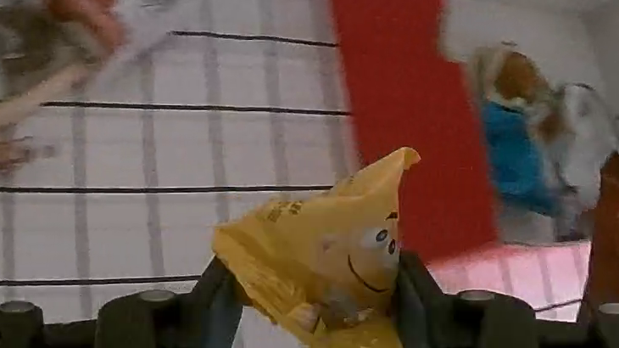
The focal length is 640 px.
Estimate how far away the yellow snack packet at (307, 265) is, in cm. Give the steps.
Actual size ~ 3.8 cm
Opposite edges: (219, 261), (397, 270)
Size in the image = sqrt((397 - 219)**2 + (270 - 261)**2) = 178 px
Depth = focal length * actual size / size in the image = 640 * 3.8 / 178 = 13.7 cm
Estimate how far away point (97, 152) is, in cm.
31.2
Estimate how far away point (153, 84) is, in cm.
34.0
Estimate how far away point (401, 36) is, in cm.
34.0
